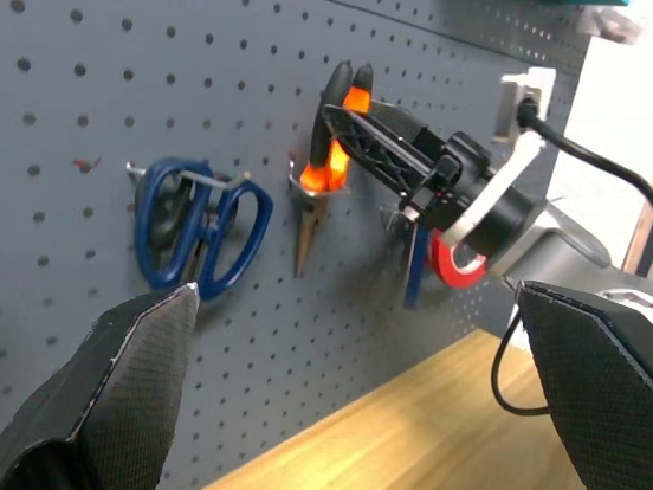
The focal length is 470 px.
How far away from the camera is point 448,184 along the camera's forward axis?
288 mm

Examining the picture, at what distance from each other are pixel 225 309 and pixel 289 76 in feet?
0.56

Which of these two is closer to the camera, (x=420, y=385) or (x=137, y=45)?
(x=137, y=45)

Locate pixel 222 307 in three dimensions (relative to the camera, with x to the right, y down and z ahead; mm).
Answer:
(-75, 46, 334)

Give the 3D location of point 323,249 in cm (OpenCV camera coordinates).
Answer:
(-0.3, 0.4, 39.3)

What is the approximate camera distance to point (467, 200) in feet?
0.95

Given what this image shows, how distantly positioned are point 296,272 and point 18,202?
8.03 inches

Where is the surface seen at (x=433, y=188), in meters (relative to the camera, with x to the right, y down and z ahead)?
(0.066, -0.034, 0.290)

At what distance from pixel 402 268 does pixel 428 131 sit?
0.21 metres

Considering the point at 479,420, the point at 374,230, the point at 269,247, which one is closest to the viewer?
the point at 269,247

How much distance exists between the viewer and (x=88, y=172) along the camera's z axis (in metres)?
0.24

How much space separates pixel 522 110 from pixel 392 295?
25.6 centimetres

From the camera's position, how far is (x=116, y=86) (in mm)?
243

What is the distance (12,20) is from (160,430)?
0.21 metres

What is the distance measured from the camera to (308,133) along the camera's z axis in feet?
1.16

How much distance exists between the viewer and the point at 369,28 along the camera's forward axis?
367mm

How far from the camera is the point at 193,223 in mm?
263

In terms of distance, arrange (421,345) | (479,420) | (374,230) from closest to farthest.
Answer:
(374,230) < (479,420) < (421,345)

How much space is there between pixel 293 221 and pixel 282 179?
3.4 cm

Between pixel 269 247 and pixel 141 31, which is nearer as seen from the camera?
pixel 141 31

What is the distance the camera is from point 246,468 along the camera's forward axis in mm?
404

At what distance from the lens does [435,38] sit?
16.88 inches
